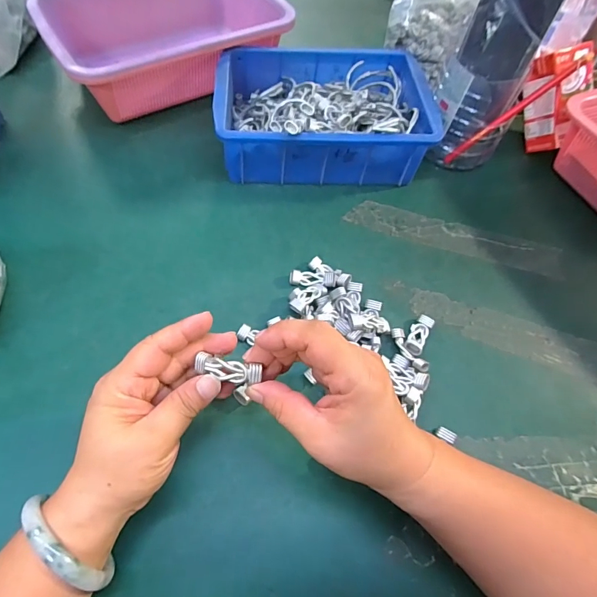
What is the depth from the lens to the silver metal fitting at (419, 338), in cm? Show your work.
Edge pixels: (427, 315), (410, 353)
Actual size across the line of sight ≈ 3.8 cm
Size in pixels = √((427 − 410)² + (353 − 315)²) = 42 px
Focal length ≈ 380 px
Distance from the camera = focal length × actual size / size in pixels = 380 × 3.8 / 42 = 34.4 cm
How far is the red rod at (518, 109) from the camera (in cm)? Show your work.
Edge pixels: (443, 163), (591, 55)
Actual size across the line of sight ≈ 20.6 cm
Size in pixels = √((591 − 443)² + (163 − 55)²) = 183 px
Distance from the camera = focal length × actual size / size in pixels = 380 × 20.6 / 183 = 42.8 cm
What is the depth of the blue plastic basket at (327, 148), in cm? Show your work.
Edge pixels: (212, 115), (441, 118)
Actual size across the line of sight ≈ 28.3 cm
Size in pixels = √((441 − 212)² + (118 − 115)²) = 229 px
Distance from the camera = focal length × actual size / size in pixels = 380 × 28.3 / 229 = 47.0 cm
